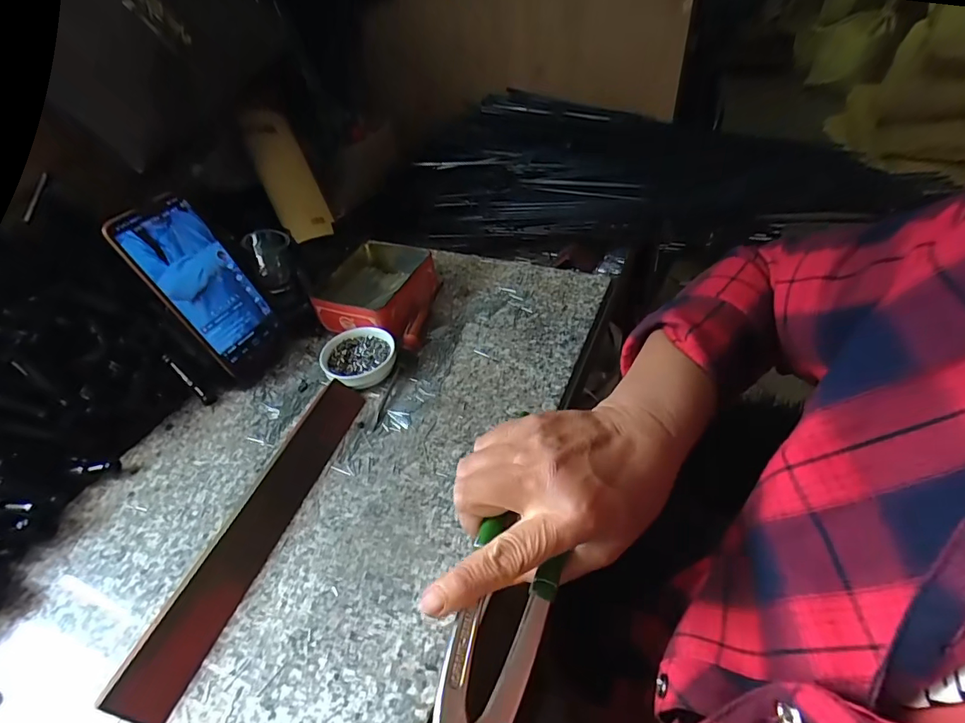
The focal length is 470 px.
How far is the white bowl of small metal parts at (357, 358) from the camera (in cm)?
46.4
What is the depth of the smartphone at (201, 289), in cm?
43.4
